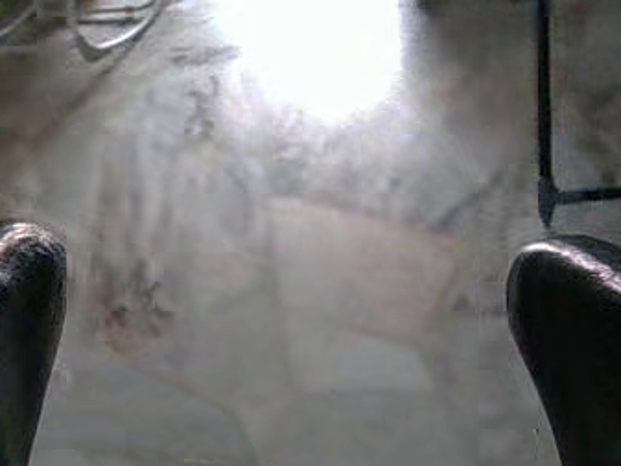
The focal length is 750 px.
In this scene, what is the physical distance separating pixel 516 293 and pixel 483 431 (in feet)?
2.53

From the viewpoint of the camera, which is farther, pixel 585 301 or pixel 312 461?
pixel 312 461

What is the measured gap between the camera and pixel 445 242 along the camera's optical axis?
1033mm

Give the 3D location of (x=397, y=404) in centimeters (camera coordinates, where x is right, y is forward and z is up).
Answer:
(9.7, 86.6, -19.5)

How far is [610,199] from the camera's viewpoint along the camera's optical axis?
1039 mm

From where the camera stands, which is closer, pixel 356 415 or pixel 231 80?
pixel 356 415

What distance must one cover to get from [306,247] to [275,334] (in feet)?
0.52

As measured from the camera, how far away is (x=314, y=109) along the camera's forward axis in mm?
1326

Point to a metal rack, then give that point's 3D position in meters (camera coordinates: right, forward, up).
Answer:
(540, 2), at (0.273, 0.913, 0.275)

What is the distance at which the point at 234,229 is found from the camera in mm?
1123

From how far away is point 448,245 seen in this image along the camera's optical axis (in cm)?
102.9

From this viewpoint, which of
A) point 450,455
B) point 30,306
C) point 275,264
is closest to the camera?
point 30,306

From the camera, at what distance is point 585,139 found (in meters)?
1.15

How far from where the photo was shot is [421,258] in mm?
1017

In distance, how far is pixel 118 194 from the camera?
48.75 inches

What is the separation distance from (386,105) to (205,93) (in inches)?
14.23

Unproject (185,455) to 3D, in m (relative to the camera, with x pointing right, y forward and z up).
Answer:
(-0.145, 0.855, -0.257)

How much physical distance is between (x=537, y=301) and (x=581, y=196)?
0.95m
